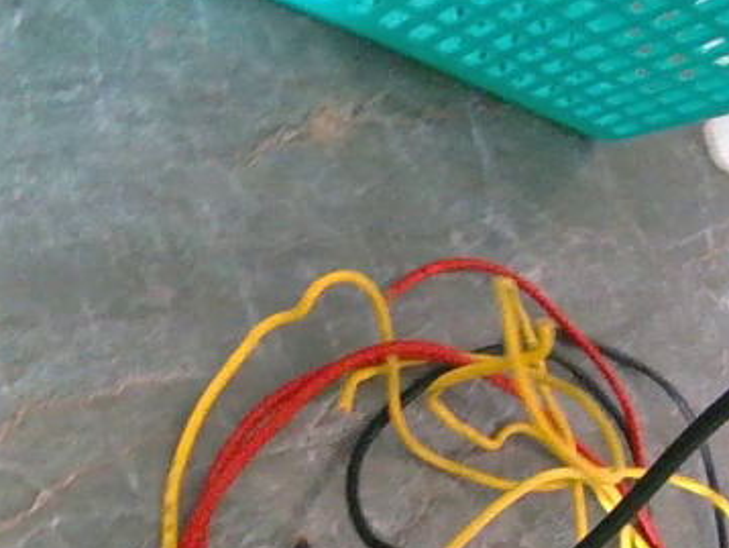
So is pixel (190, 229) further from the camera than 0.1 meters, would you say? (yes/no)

yes

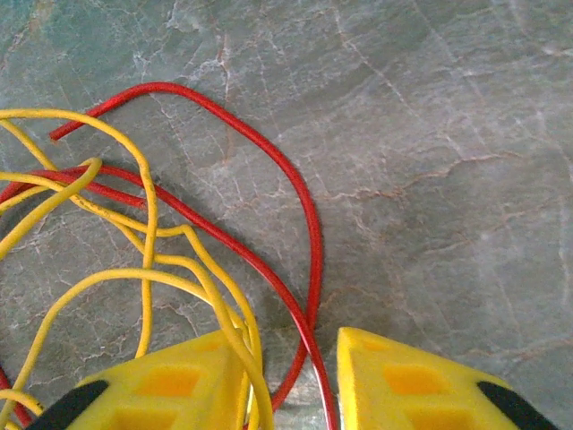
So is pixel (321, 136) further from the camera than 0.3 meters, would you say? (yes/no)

no

